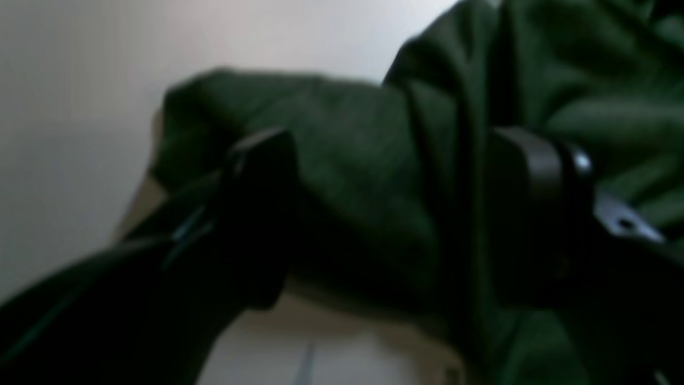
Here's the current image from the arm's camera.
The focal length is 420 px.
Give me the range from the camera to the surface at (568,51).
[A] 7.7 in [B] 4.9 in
A
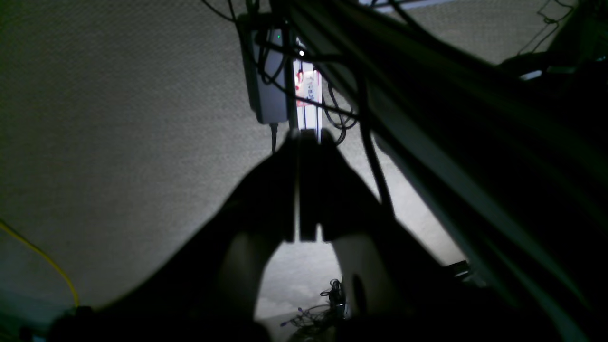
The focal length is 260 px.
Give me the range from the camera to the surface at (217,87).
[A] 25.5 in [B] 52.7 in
A
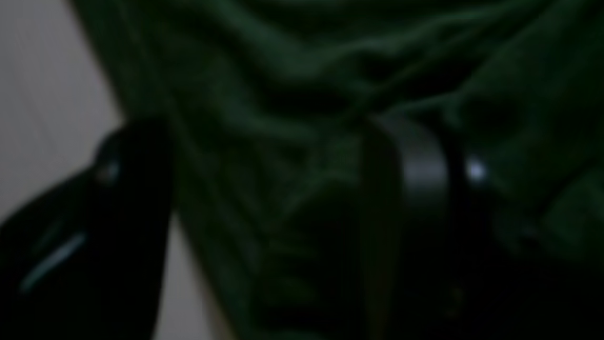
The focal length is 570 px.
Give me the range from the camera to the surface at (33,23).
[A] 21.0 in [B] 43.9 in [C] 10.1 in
C
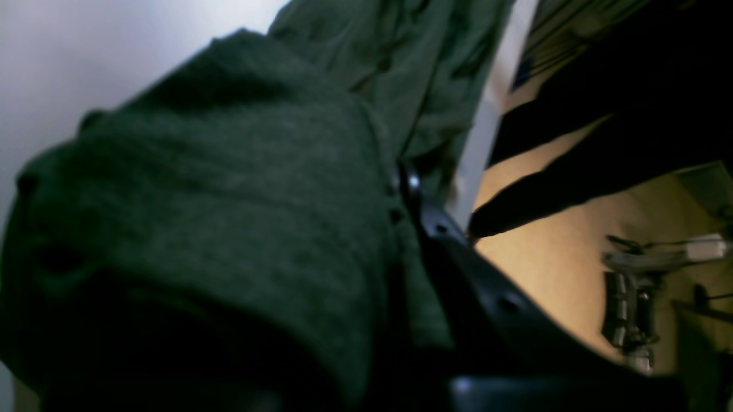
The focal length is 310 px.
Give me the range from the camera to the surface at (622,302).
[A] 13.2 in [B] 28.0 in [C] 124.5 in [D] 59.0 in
D
